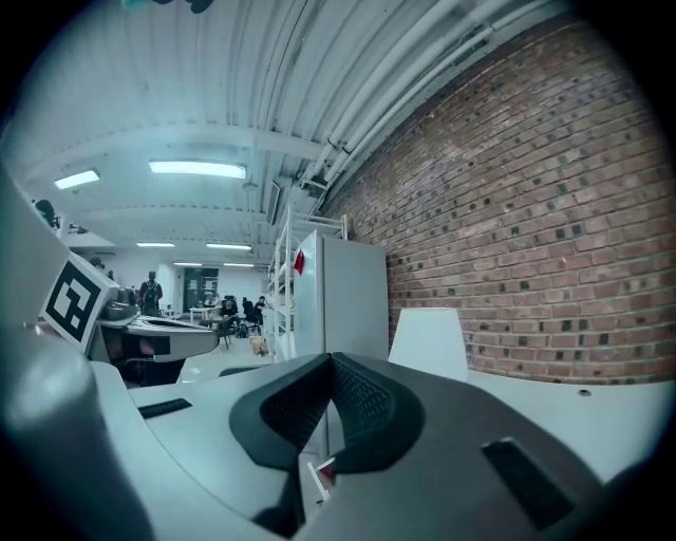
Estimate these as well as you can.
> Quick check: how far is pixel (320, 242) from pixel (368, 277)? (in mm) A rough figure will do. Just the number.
380
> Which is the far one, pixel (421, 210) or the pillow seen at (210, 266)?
not found
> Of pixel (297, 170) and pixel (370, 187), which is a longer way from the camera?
pixel (297, 170)
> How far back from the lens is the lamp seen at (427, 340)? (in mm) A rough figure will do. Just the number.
301
